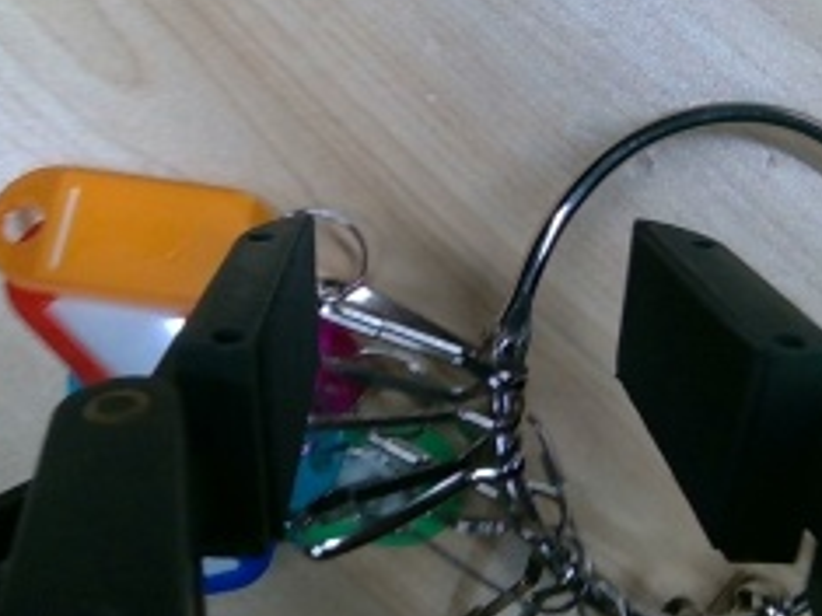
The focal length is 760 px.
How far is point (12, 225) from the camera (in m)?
0.123
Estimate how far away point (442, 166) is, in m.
0.131
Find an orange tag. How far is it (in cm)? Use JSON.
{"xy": [96, 232], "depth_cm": 12.2}
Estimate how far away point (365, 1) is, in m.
0.128
